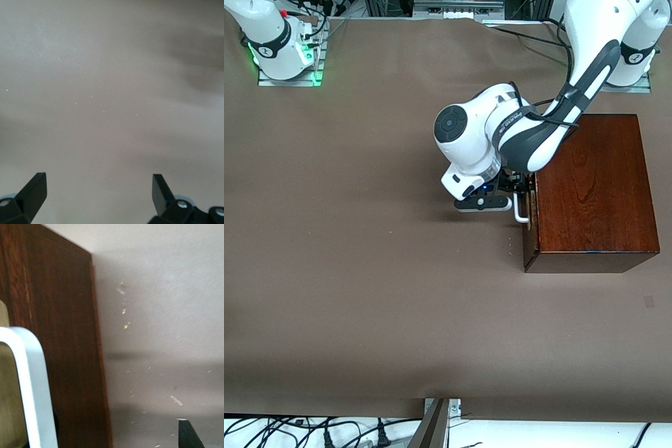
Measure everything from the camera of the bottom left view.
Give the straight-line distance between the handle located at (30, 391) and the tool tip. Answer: About 8.1 centimeters.
